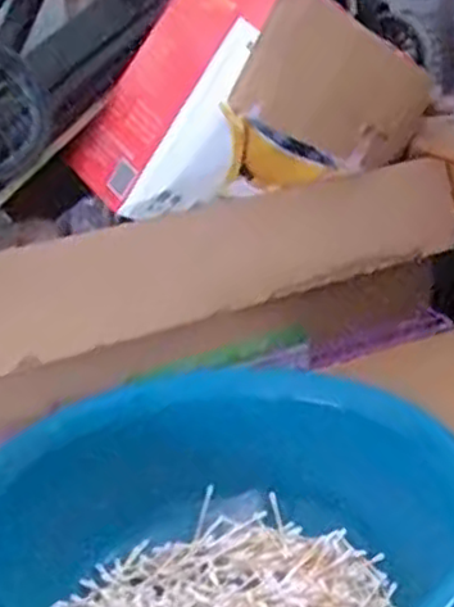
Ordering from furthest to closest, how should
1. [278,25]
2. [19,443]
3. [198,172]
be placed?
[198,172]
[278,25]
[19,443]

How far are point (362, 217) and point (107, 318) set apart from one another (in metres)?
0.41

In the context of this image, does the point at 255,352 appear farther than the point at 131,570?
Yes

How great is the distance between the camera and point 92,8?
1319 mm

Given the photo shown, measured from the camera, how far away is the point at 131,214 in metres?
1.03

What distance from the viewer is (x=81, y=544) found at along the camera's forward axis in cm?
75.5

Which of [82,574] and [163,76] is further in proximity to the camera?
[163,76]

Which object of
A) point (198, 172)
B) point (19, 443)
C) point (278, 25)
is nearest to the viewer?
point (19, 443)

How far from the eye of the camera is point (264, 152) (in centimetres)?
107.1

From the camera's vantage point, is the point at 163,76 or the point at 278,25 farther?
the point at 163,76

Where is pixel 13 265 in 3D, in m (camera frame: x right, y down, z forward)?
(-0.235, -0.040, 0.977)

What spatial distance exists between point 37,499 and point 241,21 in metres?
0.57

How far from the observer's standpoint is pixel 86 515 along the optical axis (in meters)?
0.75

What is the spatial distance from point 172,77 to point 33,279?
30.7 cm

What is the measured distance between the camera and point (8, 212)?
98.1cm

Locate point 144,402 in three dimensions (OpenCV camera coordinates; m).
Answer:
(-0.073, 0.089, 0.756)

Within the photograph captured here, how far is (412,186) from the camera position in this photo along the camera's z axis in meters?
1.24

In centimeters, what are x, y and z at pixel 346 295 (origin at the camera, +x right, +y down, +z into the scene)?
(16.7, -1.0, 116.0)

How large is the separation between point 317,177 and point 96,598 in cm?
63.8

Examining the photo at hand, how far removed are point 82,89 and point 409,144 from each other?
46.6 cm

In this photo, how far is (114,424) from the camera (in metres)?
0.74

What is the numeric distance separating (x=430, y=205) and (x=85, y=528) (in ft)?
2.50

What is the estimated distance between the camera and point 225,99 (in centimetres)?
101.2
